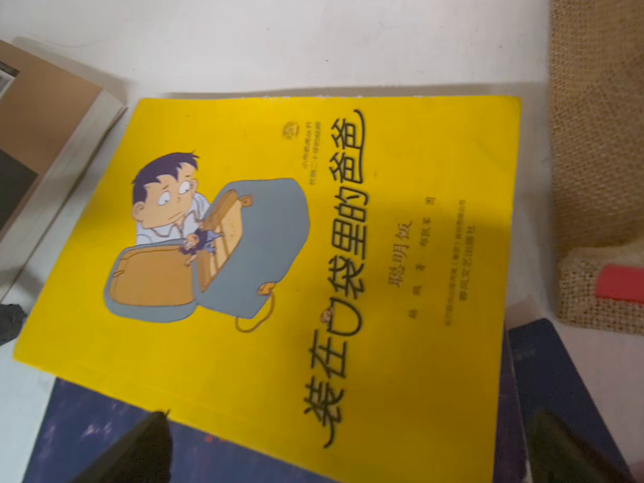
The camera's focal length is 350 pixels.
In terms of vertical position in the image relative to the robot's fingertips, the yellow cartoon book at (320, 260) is further up.
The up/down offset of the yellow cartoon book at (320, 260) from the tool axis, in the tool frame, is 0.010 m up.
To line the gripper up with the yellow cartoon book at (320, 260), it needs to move 0.010 m to the left.
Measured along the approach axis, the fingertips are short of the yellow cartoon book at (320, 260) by 0.068 m.
